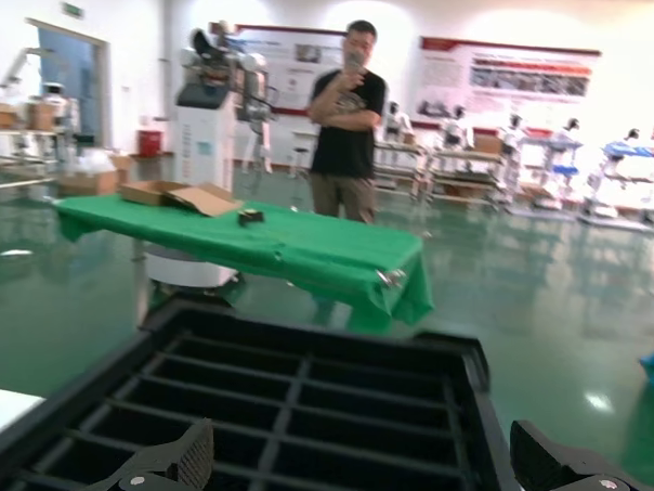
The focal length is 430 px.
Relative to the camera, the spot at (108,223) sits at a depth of 1.34 m.
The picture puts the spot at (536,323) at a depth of 2.68 m.
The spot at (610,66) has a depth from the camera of 5.87 m.
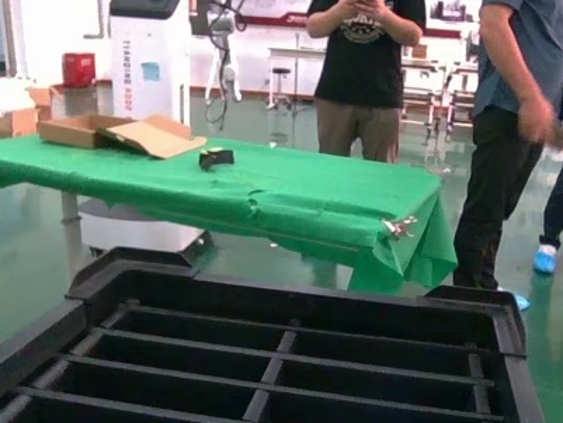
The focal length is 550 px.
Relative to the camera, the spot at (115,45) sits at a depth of 2.40 m.
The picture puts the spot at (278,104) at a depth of 7.32 m.
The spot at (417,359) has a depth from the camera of 0.42 m.
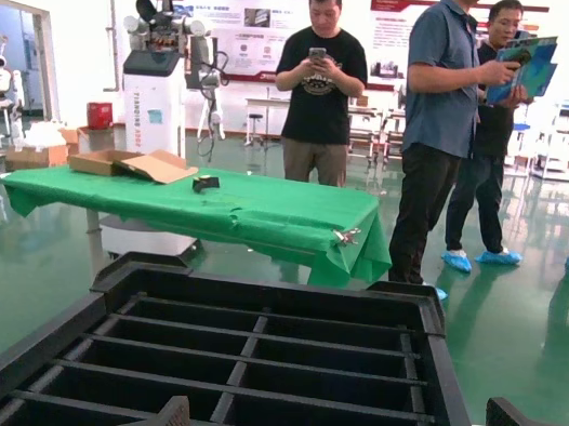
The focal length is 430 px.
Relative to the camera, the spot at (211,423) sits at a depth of 0.28 m.
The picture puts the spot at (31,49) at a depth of 6.55 m.
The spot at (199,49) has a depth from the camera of 2.52 m.
